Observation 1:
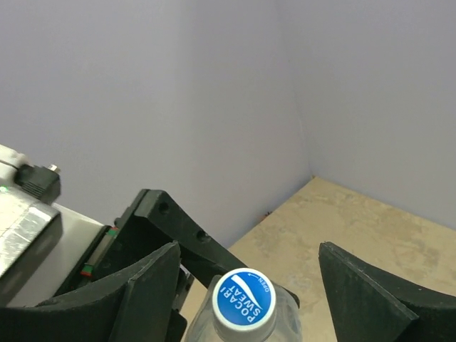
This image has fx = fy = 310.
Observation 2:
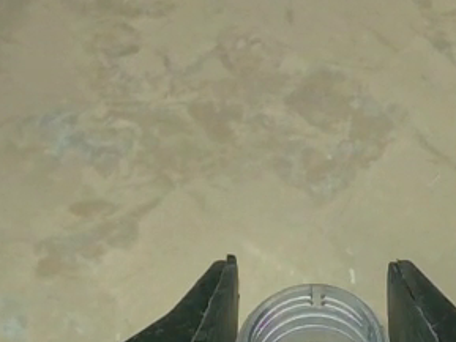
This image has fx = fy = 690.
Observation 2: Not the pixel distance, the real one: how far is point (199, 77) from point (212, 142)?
About 53 mm, straight-line.
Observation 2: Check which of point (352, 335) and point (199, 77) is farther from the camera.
I think point (199, 77).
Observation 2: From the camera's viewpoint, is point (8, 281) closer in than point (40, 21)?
yep
